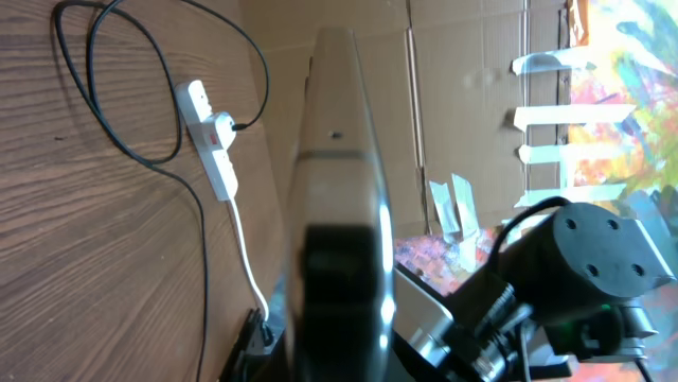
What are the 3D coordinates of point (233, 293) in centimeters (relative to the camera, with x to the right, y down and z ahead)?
(-19.3, 18.4, 62.2)

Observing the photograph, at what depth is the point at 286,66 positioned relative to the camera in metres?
0.945

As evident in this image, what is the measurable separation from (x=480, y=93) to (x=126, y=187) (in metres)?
0.903

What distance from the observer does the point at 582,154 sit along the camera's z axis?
1017 mm

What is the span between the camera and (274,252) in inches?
36.39

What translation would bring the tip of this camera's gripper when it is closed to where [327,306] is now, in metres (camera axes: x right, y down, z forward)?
(-0.001, -0.016, -0.042)

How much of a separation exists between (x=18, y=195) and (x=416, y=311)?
30.0 cm

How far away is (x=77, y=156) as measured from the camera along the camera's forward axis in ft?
1.040

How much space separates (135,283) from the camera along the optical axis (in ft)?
1.211

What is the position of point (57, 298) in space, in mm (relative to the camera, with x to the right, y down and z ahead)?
(-230, 87, 277)

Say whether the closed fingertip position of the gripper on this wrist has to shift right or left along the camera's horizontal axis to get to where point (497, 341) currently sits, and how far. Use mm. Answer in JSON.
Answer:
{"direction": "right", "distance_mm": 97}

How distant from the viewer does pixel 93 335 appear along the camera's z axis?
307mm

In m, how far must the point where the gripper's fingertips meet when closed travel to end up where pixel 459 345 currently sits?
0.088

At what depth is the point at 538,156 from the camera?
1.020 metres

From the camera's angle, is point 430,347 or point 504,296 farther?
point 504,296

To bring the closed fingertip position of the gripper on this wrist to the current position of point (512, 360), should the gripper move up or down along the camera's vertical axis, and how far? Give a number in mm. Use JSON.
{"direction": "down", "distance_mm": 72}

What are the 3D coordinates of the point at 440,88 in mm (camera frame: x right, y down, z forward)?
(280, -288, 961)

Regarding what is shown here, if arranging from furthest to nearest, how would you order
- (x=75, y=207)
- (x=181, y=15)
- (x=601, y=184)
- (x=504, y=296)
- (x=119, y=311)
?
(x=601, y=184), (x=181, y=15), (x=119, y=311), (x=75, y=207), (x=504, y=296)

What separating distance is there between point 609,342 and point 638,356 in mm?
24

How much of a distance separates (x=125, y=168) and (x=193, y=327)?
23.4 cm

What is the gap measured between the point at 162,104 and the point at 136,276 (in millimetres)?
236

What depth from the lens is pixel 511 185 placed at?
104.6 centimetres

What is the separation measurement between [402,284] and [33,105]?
325mm

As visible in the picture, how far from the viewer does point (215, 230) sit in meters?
0.582

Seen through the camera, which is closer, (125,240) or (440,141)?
(125,240)

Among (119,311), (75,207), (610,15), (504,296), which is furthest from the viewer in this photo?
(610,15)

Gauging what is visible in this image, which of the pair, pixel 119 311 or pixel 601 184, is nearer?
pixel 119 311
